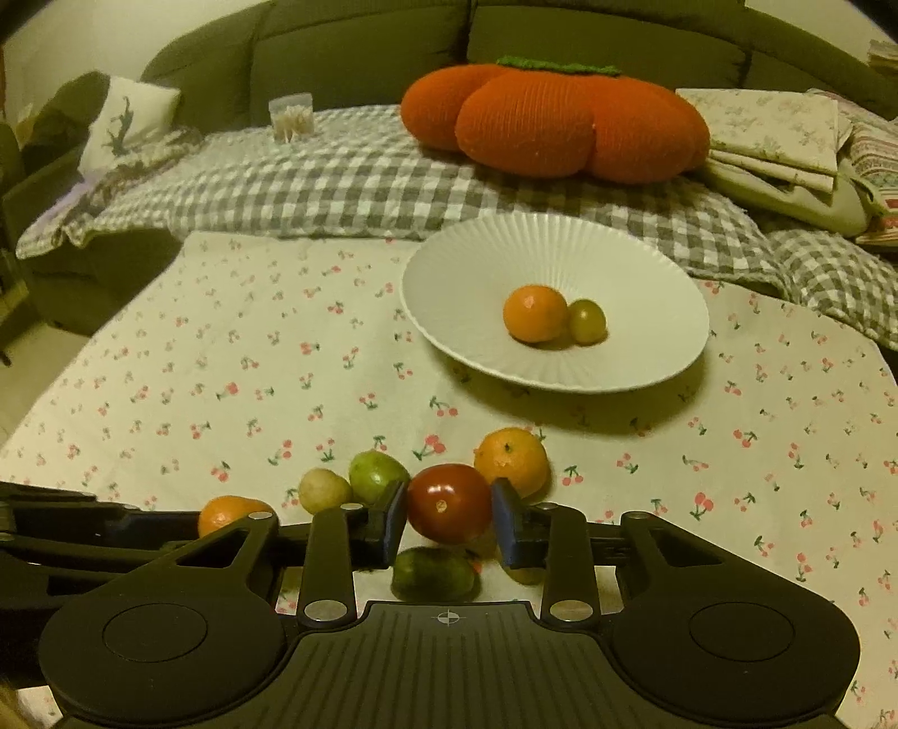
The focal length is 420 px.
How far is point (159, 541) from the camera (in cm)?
12.9
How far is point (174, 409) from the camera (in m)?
0.252
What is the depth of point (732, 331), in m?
0.287
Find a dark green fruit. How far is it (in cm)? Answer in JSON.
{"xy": [425, 573], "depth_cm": 15.5}
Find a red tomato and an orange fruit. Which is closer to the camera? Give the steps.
Red tomato: at (450, 502), depth ≈ 13.5 cm
Orange fruit: at (512, 454), depth ≈ 19.1 cm
Comparison: 13.5 < 19.1
Answer: red tomato
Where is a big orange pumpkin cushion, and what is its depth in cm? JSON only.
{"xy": [622, 130], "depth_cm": 29.8}
